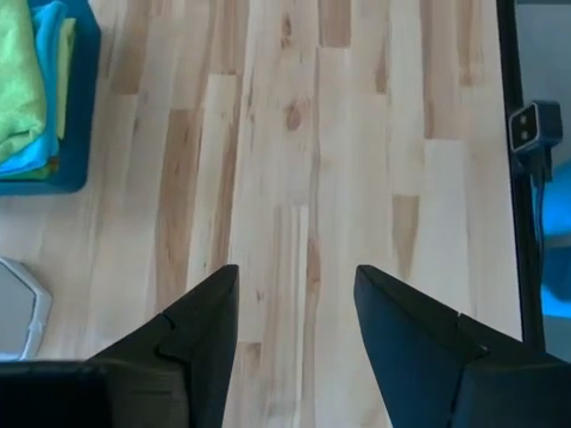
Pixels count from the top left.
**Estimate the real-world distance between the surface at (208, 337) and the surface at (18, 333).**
40.9 cm

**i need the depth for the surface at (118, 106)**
47.4 cm

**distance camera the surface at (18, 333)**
37.2 cm

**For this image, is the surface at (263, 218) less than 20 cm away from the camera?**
no

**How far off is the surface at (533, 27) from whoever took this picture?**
140.3 cm

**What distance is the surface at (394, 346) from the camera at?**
8.2 cm

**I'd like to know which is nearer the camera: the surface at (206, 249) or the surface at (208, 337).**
the surface at (208, 337)

